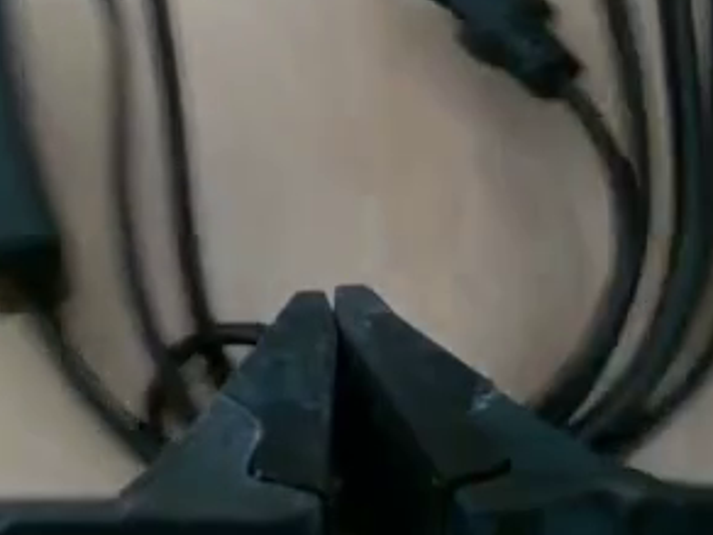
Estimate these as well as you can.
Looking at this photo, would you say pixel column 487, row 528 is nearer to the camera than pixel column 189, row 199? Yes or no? Yes.
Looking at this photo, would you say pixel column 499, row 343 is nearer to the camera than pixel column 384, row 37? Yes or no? Yes.
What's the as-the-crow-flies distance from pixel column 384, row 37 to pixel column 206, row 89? Close to 40 millimetres.
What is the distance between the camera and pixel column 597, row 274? Maybe 153 millimetres.
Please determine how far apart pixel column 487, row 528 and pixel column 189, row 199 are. It comes to 104 millimetres.
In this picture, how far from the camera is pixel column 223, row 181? I'd say 151 millimetres.
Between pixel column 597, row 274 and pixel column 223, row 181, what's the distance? 71 millimetres or so.
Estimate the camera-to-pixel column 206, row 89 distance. Pixel column 206, row 89 sits about 159 millimetres away.
